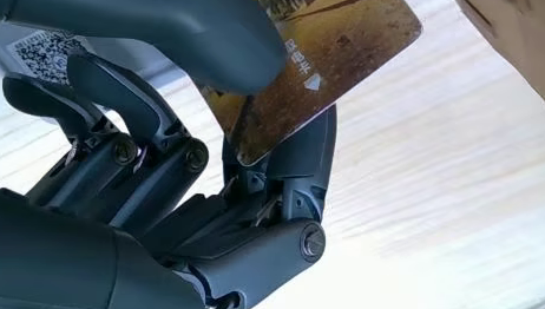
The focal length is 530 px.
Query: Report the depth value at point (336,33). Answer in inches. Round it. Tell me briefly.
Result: Estimated at 5 in.
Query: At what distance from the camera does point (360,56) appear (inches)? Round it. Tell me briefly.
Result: About 5 in.
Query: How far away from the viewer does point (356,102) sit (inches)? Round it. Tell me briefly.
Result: 10 in from the camera.
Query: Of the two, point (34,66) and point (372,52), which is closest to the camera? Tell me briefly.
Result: I'd say point (372,52).
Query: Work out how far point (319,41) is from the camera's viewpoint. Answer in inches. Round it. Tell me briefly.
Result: 5 in or so.
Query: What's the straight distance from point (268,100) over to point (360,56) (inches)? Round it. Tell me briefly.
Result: About 1 in apart.
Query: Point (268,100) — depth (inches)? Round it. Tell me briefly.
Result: The depth is 5 in.
